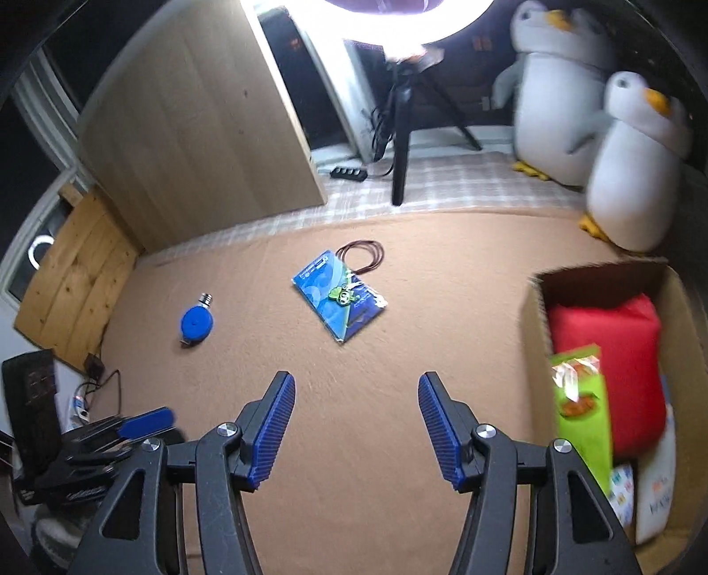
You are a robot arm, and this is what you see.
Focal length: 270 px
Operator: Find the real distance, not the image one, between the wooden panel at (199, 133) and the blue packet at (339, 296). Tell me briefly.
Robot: Looks like 34.7 centimetres.
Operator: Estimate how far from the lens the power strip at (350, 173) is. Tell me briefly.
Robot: 40.2 centimetres from the camera.
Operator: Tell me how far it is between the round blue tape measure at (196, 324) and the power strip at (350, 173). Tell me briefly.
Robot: Roughly 32.5 centimetres.
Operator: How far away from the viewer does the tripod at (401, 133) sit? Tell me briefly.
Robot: I'd estimate 28.6 centimetres.
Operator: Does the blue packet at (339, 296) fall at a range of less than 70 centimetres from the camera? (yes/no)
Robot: yes
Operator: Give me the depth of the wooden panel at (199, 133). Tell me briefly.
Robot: 31.2 centimetres.
